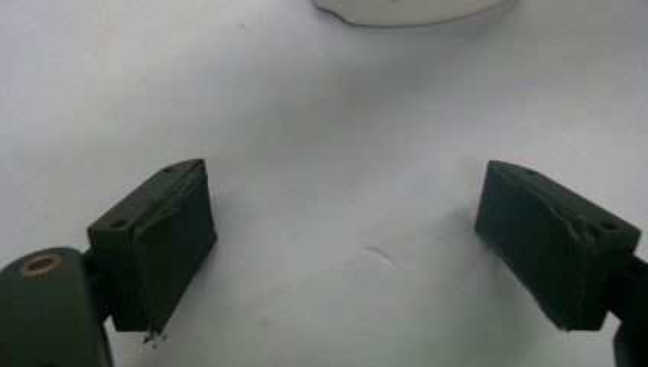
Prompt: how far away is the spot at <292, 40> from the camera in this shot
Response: Approx. 5.3 inches

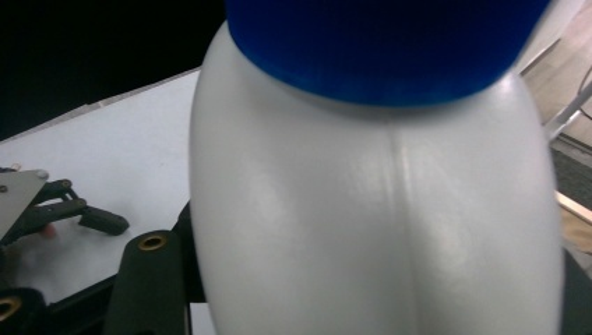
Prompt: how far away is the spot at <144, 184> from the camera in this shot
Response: Approx. 13.8 inches

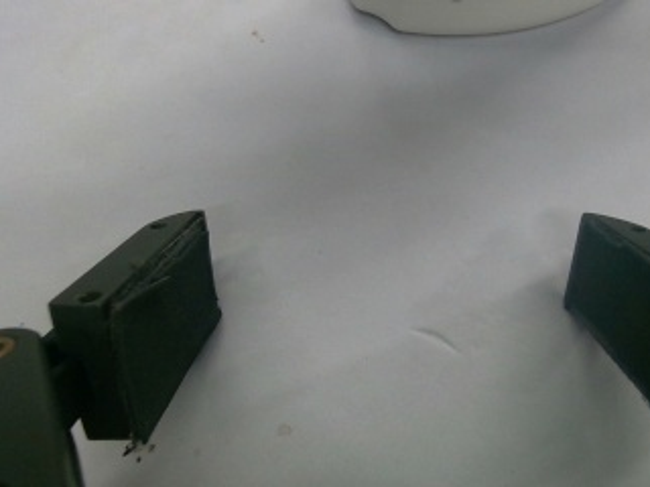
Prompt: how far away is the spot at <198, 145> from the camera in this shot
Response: Approx. 4.9 inches

